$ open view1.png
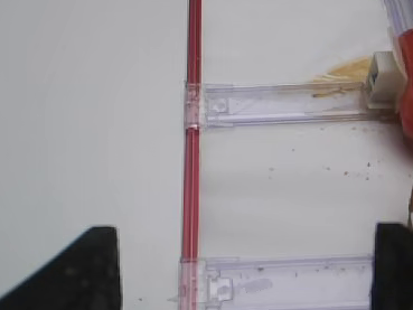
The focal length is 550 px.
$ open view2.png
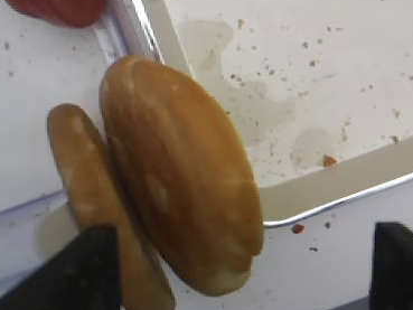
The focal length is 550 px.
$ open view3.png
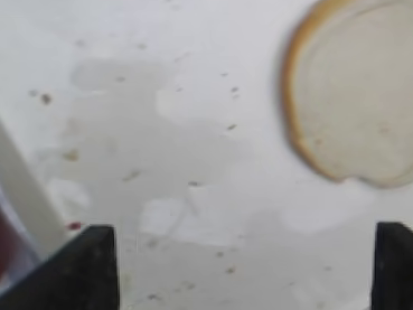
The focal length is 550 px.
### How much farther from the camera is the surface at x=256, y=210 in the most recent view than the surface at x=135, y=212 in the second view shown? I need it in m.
0.046

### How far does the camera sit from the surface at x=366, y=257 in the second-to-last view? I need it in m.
0.263

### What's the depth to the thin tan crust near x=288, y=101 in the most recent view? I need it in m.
0.237

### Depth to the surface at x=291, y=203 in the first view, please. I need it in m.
0.359

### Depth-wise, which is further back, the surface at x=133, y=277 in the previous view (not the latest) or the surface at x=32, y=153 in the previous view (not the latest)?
surface at x=32, y=153 in the previous view (not the latest)

